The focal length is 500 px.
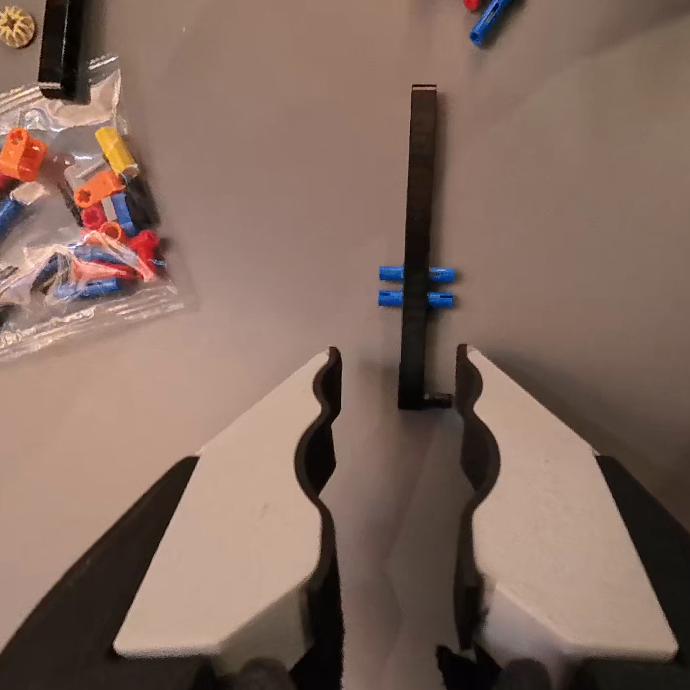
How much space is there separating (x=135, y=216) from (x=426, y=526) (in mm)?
142

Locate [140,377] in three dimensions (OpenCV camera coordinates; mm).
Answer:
(-69, 13, 180)

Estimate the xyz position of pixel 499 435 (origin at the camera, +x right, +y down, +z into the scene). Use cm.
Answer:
(3.1, 1.8, 9.4)

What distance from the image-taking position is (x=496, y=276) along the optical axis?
0.160 meters

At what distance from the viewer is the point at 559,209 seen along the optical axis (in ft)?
0.522

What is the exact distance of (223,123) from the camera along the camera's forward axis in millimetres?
184

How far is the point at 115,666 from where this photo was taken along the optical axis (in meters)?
0.059

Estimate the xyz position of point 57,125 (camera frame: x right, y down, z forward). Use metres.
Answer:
(-0.096, -0.073, 0.194)

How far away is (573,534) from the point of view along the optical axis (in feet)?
0.231

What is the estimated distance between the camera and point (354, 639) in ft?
0.508

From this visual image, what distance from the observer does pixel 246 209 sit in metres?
0.179

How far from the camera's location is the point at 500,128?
0.166m

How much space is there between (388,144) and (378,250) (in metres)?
0.035

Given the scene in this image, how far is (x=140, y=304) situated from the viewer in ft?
0.598
